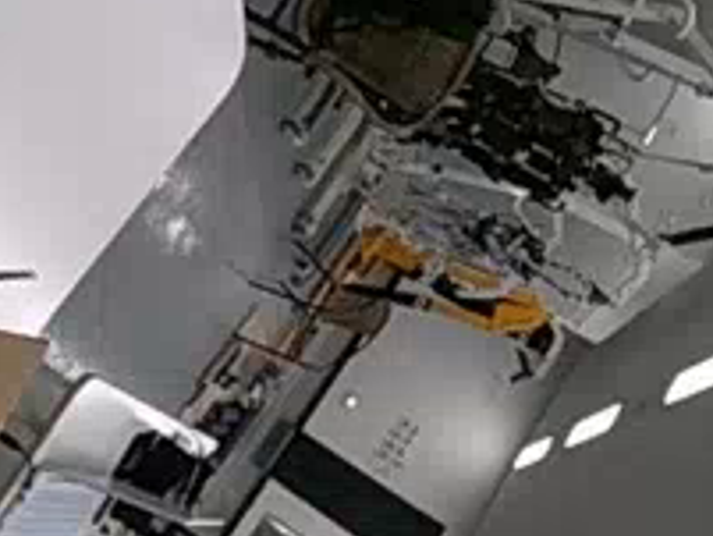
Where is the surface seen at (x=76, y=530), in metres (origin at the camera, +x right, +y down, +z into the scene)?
(-0.513, 0.486, 1.335)

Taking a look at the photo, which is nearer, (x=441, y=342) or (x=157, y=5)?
(x=157, y=5)

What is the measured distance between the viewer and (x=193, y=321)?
3933 mm

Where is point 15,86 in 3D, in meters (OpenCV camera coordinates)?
(-0.207, -0.112, 0.442)

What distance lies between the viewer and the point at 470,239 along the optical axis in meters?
4.237

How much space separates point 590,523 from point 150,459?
5.419 m

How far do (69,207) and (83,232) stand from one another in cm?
4.0

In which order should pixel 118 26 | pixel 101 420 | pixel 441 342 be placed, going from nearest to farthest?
pixel 118 26
pixel 101 420
pixel 441 342

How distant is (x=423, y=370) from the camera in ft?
32.063

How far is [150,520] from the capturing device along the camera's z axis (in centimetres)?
154.0

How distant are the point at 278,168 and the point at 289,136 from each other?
0.320 metres

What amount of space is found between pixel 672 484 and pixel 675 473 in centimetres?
9.9

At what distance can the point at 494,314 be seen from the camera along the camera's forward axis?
6608mm

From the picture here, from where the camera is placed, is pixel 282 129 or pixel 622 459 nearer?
pixel 282 129

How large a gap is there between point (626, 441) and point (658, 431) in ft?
1.864

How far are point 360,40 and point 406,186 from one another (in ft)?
10.919

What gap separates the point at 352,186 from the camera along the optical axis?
520.1cm

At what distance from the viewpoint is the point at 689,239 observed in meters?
3.217

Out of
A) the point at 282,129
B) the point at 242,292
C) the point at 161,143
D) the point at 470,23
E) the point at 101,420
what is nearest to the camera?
the point at 161,143

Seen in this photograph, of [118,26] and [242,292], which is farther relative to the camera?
[242,292]

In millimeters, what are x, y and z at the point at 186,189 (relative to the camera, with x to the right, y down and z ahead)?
(-677, -311, 2992)

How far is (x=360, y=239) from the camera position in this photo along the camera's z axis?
6.649m

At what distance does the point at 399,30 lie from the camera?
2.100m
